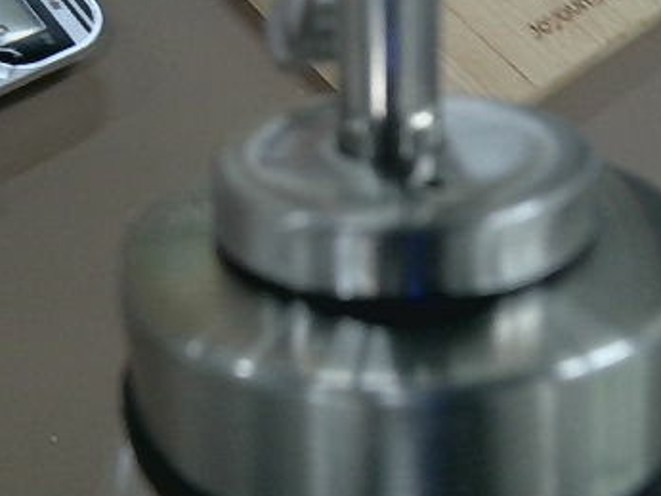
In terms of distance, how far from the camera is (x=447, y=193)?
21.0 centimetres

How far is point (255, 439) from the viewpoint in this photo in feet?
0.601

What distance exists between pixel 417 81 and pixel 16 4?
0.222m

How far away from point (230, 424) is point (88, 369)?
0.137m

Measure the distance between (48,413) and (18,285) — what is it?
50 millimetres

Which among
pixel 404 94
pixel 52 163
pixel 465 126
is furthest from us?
pixel 52 163

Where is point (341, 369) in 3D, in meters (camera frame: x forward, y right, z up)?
(0.179, 0.002, -0.024)

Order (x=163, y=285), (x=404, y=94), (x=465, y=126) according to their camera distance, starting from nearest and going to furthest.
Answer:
(x=404, y=94)
(x=163, y=285)
(x=465, y=126)

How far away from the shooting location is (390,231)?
0.199m

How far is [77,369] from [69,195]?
7.1 centimetres

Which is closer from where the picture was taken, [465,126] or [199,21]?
[465,126]

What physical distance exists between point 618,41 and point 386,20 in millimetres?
258

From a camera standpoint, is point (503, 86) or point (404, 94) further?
point (503, 86)

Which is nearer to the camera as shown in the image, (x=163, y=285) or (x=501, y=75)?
(x=163, y=285)

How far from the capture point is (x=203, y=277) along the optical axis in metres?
0.218

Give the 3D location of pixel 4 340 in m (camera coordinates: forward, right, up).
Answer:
(0.307, -0.114, -0.032)

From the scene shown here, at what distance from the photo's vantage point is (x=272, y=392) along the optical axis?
180 mm

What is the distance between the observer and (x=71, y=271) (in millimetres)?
323

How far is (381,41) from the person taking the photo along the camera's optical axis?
7.36 inches

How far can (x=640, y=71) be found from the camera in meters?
0.419

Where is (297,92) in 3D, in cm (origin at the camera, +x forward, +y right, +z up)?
(38.0, -1.4, 6.7)

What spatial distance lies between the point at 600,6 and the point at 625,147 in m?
0.070

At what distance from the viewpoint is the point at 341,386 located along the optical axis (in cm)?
17.6
